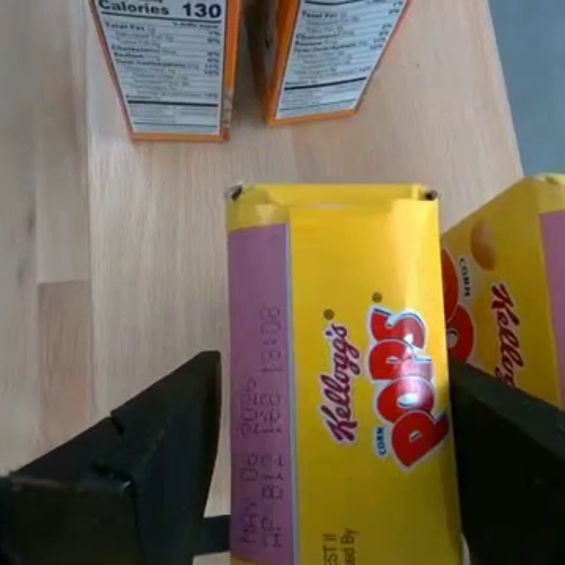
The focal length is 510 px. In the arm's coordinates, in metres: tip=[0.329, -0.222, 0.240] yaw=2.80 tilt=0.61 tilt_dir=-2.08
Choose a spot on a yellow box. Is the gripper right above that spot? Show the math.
Yellow box: pixel (355, 377)
Going straight down, the gripper lands at: (327, 368)
Error right in the image ≈ -0.001 m
Error up in the image ≈ -0.003 m
Image right, in the arm's axes = (cos(yaw), sin(yaw)) = (cos(2.80), sin(2.80)) = (-0.942, 0.335)
Image up, in the arm's axes = (-sin(yaw), cos(yaw)) = (-0.335, -0.942)
Move = error right * image right + error up * image up = -0.001 * (-0.942, 0.335) + (-0.003) * (-0.335, -0.942) = (0.002, 0.002) m
Target = tip + move = (0.329, -0.222) + (0.002, 0.002) = (0.331, -0.220) m
Length of the move = sqrt(0.002^2 + 0.002^2) = 0.003 m
Lined up (within 0.02 m)? 0.003 < 0.02, so yes
